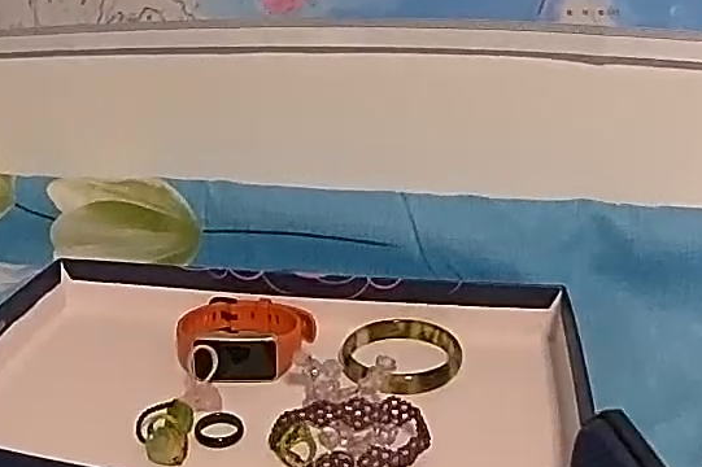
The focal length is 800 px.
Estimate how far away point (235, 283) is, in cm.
45.2
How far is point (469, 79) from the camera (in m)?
0.483
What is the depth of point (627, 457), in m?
0.090
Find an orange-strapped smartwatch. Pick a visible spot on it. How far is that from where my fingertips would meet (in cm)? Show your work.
Where the fingertips would meet: pixel (250, 425), depth ≈ 12.9 cm
Orange-strapped smartwatch: pixel (214, 348), depth ≈ 38.8 cm
Ahead = object depth − fingertip depth = 38.8 − 12.9 = 25.9 cm
Right of the fingertips ≈ -1.6 cm
Down from the fingertips ≈ 3.3 cm
Straight-line distance = √(ahead² + right² + down²) = √(25.9² + (-1.6)² + 3.3²) = 26.2 cm
